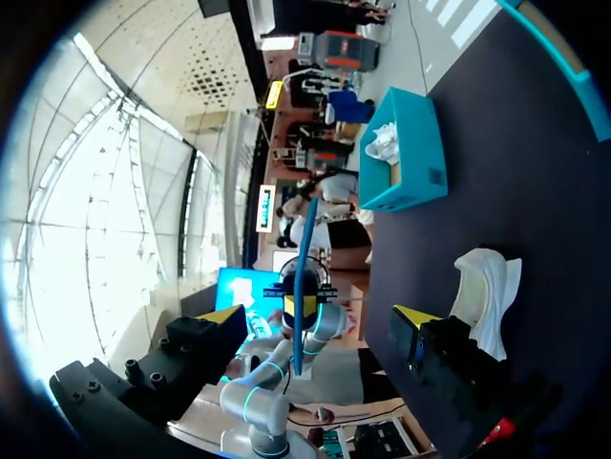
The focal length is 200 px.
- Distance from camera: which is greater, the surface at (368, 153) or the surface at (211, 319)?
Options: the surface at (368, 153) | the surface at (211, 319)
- the surface at (368, 153)
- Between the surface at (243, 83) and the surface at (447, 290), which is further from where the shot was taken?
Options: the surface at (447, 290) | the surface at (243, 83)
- the surface at (243, 83)
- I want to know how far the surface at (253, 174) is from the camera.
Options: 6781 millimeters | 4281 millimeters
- 6781 millimeters
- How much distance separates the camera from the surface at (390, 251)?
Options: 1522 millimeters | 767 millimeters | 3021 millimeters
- 767 millimeters
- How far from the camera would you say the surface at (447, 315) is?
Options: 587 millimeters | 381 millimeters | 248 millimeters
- 381 millimeters
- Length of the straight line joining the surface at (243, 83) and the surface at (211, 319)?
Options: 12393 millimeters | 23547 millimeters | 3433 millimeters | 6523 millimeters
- 6523 millimeters
